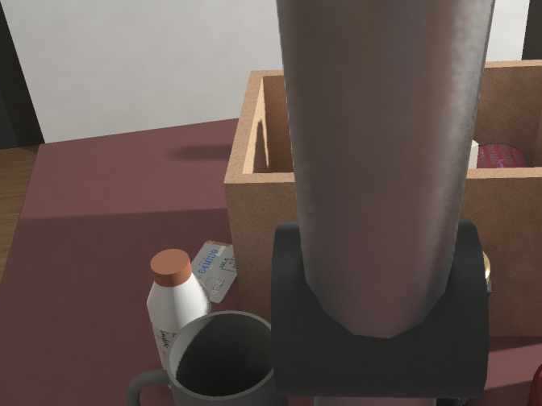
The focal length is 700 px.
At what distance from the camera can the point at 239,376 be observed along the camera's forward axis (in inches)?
21.94

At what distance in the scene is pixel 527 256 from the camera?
56.3 cm

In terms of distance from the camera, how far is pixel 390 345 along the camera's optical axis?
0.352 m

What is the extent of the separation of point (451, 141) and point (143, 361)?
443mm

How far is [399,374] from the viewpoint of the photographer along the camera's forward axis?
0.358 meters

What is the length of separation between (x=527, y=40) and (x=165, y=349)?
191.8cm

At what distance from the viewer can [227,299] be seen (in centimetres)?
68.5

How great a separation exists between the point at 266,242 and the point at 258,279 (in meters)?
0.043

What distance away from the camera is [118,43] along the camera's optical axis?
0.965 meters

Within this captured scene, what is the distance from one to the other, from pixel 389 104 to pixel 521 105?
0.502 metres

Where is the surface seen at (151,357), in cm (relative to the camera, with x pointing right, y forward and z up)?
(-10.8, 63.2, -14.0)

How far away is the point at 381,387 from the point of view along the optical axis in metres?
0.368

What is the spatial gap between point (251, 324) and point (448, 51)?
0.331 metres

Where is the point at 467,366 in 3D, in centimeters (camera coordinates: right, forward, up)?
(9.9, 35.2, -8.3)

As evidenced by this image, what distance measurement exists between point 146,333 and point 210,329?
155 mm

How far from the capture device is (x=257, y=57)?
1002 mm

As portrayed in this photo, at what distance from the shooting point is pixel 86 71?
982mm

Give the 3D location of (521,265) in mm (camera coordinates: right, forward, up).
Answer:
(204, 569, -51)
